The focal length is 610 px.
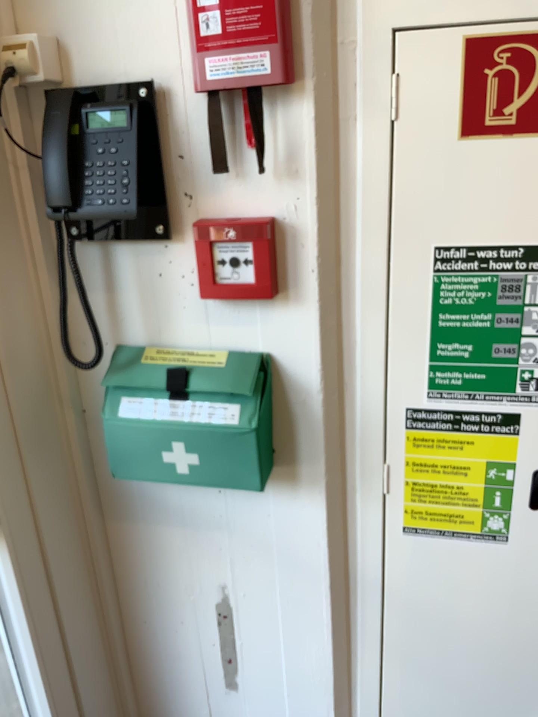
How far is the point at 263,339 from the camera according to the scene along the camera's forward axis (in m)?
1.10

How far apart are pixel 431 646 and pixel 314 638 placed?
0.25 metres

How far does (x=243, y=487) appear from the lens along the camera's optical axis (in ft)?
3.69

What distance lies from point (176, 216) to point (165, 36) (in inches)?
10.9

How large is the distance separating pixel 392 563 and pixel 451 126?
0.85 metres

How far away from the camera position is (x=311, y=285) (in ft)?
3.41

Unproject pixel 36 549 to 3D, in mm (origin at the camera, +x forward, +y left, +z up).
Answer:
(1161, 442, -379)

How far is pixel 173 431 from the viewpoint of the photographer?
109cm

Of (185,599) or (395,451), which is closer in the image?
(395,451)

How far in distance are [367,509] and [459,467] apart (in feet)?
0.67

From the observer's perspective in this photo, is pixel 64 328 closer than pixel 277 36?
No

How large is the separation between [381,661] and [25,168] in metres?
1.25

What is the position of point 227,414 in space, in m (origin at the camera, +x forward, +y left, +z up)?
(1.07, 0.07, -0.11)

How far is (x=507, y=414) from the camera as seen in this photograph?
1.09 meters

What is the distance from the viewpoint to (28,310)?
1103 millimetres

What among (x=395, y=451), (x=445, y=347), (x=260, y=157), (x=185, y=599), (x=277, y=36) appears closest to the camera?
(x=277, y=36)

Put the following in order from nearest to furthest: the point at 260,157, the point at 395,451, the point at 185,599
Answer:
the point at 260,157 < the point at 395,451 < the point at 185,599

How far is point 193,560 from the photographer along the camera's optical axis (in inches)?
52.3

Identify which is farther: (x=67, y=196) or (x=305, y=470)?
(x=305, y=470)

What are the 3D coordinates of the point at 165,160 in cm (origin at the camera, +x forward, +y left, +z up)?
(103, 17, 32)

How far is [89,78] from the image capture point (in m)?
1.00

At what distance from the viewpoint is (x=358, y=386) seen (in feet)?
3.72

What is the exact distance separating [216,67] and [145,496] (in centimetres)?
85
